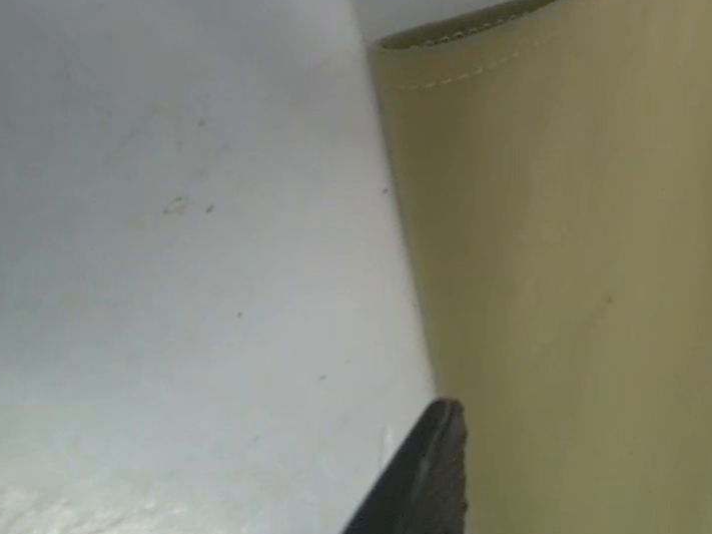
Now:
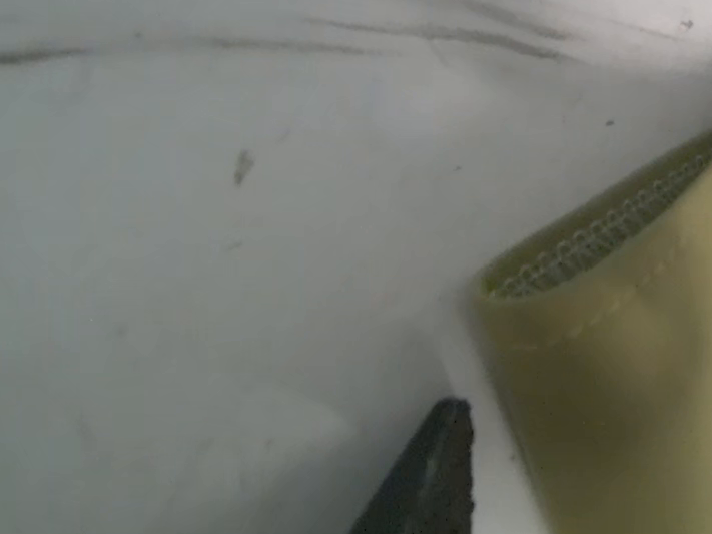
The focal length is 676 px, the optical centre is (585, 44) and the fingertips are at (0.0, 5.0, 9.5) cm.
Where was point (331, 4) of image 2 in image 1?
out of view
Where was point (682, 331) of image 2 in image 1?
[529, 125]
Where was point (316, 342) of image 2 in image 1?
[246, 57]
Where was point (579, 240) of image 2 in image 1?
[457, 37]
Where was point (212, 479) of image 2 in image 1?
[156, 137]
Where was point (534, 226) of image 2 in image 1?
[424, 20]
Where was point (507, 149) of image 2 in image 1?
out of view
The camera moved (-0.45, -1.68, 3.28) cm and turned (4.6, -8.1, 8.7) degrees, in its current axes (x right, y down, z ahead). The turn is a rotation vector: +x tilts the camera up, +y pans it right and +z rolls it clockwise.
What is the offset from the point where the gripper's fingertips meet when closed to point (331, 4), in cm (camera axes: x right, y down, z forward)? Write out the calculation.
In image 1: out of view, so can't triangulate
Estimated depth ~ 8.7 cm
Right of the camera = (x - centre x) * depth / focal length = (331 - 585) * 8.7 / 676 = -3.3 cm
Down from the camera = (y - centre y) * depth / focal length = (4 - 44) * 8.7 / 676 = -0.5 cm
From the fingertips = (right, down, depth) - fingertips = (-3.3, -0.5, 8.7) - (0.0, 5.0, 9.5) = (-3.3, -5.5, -0.8) cm
Would the fingertips close on that exact spot? no
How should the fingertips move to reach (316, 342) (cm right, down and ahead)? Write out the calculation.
In image 1: (246, 57)
Lens distortion: small, but non-square pixels can throw off triangulation
Estimated depth ~ 8.7 cm
Right of the camera ~ -3.5 cm
Down from the camera ~ 3.6 cm
From the fingertips = (right, down, depth) - fingertips = (-3.5, 3.6, 8.7) - (0.0, 5.0, 9.5) = (-3.5, -1.4, -0.8) cm
Would the fingertips close on that exact spot? maybe
